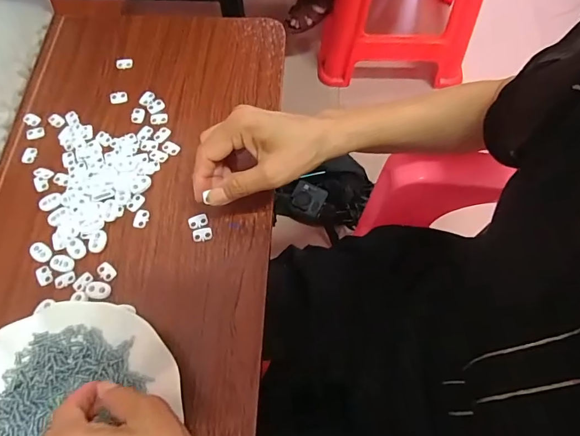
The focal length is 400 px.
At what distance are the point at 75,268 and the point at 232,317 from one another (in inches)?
6.27

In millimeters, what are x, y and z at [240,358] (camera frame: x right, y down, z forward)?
(-43, 120, 342)

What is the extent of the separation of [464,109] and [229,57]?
27.2 cm

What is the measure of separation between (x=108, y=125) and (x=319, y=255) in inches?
11.39

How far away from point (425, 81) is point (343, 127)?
2.879 ft

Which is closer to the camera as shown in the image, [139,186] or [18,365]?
[18,365]

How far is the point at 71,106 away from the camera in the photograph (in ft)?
1.476

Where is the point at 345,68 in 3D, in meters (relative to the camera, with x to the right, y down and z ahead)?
(0.149, -0.401, 1.071)

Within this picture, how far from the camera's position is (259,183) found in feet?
1.100

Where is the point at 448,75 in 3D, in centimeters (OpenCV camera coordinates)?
(42.5, -38.3, 107.3)

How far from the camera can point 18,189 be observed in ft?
1.362

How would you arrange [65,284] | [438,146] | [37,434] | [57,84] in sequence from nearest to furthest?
1. [37,434]
2. [65,284]
3. [438,146]
4. [57,84]

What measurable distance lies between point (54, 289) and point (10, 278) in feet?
0.172

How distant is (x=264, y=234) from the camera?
0.390 metres

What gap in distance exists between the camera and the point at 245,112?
0.334 m

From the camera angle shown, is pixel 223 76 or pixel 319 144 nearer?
pixel 319 144

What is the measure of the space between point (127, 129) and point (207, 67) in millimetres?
118

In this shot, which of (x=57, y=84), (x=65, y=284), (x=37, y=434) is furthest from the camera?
(x=57, y=84)

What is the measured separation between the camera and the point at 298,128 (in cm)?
33.7

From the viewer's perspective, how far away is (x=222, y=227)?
0.394m

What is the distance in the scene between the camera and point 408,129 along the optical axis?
38.5 cm

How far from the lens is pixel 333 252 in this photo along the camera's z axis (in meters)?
0.507

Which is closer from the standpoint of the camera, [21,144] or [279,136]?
[279,136]
